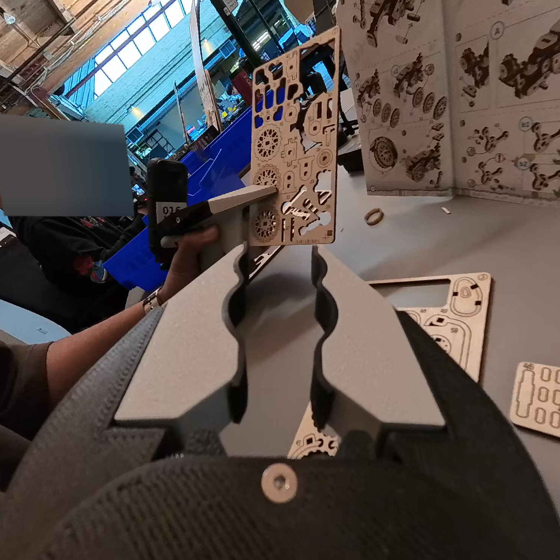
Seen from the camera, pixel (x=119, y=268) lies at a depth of 23.8 inches.
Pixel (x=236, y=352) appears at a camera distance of 3.1 inches.
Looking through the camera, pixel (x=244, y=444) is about 8.3 inches away.
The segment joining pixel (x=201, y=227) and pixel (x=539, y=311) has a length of 10.4 inches.
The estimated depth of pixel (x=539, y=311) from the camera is 5.8 inches.
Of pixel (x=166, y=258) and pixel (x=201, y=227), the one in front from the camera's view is pixel (x=201, y=227).
